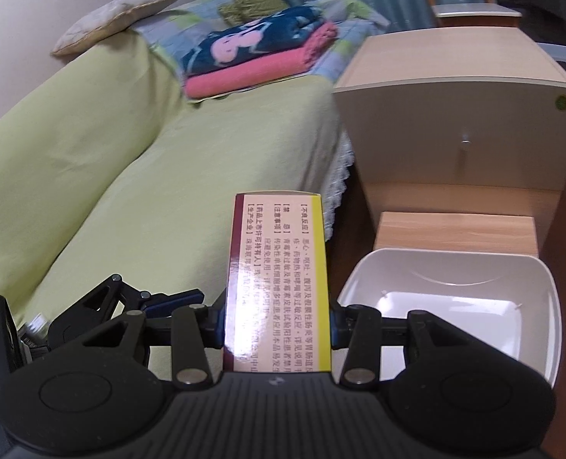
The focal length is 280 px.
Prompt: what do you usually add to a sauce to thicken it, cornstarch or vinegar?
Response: cornstarch

Prompt: distance camera the spot near (455, 232)
(in millimeters) Answer in a sentence.
Response: It's 445mm away.

Prompt: Quick check: how far is the bin near (455, 263) from the point at (404, 154), in millimeters? Answer in a sentence.
Response: It's about 193mm.

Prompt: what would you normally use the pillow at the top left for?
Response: it's for resting your head on.

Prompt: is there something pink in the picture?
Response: yes, there's a folded pink cloth near the top.

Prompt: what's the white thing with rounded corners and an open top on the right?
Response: it's an empty white bin.

Prompt: how far is it the box near (278, 282) to the spot near (455, 232)
(in millimeters) Answer in a sentence.
Response: I get 460mm.

